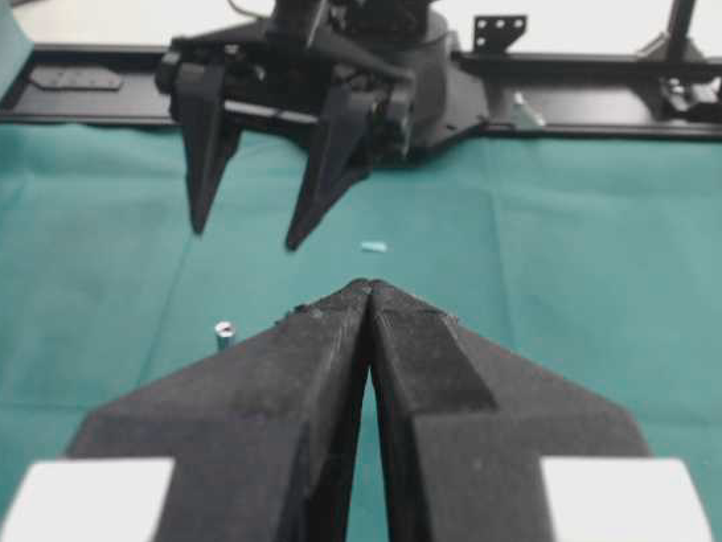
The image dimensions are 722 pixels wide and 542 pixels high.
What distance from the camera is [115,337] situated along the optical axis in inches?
21.14

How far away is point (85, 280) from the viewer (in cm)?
58.2

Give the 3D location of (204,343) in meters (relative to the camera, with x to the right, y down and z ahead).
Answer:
(-0.100, 0.046, 0.535)

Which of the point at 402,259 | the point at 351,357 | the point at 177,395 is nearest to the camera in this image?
the point at 177,395

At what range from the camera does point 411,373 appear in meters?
0.07

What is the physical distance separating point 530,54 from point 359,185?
0.32 m

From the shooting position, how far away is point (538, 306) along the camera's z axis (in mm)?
570

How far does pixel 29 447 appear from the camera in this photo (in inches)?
18.12

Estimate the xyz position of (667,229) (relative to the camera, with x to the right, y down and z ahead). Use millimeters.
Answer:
(237, -32, 651)

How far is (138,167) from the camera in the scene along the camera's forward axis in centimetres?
70.5

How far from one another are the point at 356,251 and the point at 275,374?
54.7 cm

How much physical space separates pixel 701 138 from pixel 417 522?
79.3 cm

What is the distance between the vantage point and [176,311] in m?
0.56

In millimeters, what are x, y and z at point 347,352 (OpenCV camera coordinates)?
(-1, 8, 87)

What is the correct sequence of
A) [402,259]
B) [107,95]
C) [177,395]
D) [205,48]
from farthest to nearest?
[107,95] > [402,259] > [205,48] > [177,395]

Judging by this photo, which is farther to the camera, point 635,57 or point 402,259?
point 635,57

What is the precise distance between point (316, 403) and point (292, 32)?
41.0 centimetres

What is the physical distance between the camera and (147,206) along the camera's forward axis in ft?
2.17

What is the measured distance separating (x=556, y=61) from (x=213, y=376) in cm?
87.5

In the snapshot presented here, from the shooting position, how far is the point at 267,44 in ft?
1.49

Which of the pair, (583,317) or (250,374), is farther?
(583,317)

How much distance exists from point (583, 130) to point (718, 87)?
17.9 cm
